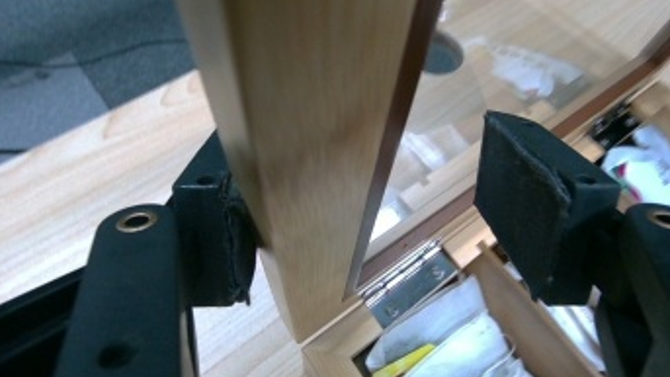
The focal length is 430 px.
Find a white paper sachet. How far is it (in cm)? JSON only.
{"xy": [424, 327], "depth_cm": 17.5}
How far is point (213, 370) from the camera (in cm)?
20.5
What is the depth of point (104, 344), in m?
0.049
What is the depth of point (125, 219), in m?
0.072
